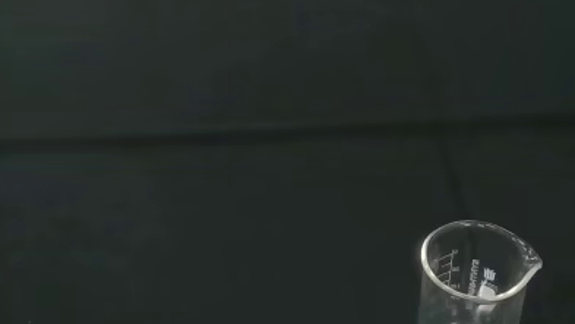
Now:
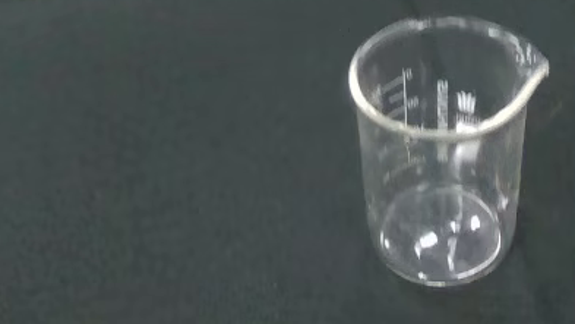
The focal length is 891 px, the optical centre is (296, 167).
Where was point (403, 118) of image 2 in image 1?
[448, 278]
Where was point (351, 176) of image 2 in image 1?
[406, 308]
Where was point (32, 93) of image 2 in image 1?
[192, 217]
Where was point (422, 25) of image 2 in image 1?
[468, 224]
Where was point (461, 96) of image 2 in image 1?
[486, 270]
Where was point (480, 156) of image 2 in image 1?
[494, 311]
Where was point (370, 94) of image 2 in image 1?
[431, 262]
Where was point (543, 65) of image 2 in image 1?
[539, 262]
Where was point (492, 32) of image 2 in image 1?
[510, 236]
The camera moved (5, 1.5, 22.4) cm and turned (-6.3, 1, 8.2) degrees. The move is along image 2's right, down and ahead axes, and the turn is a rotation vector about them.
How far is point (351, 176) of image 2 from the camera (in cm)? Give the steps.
Match in image 1: (406, 308)
Lens distortion: small
Without the rotation = (406, 308) rotated by (6.3, -1, -8.2) degrees = (401, 193)
Shift in x = 401 − 351 = 50 px
Pixels from centre = 401 − 296 = 105 px
Depth = (focal length × move right − pixels from centre × move ahead) ÷ shift = (891 × 5 − 105 × 22.4) ÷ 50 = (4455 − 2352) ÷ 50 = 2103 ÷ 50 = 42.1 cm
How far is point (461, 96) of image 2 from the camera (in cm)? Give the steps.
Match in image 1: (486, 270)
Lens distortion: small
Without the rotation = (486, 270) rotated by (6.3, -1, -8.2) degrees = (475, 145)
Shift in y = 145 − 96 = 49 px
Pixels from centre = 145 − 167 = -22 px
Depth = (focal length × move down − pixels from centre × move ahead) ÷ shift = (891 × 1.5 − (-22) × 22.4) ÷ 49 = (1336.5 − (-492.8)) ÷ 49 = 1829.3 ÷ 49 = 37.3 cm
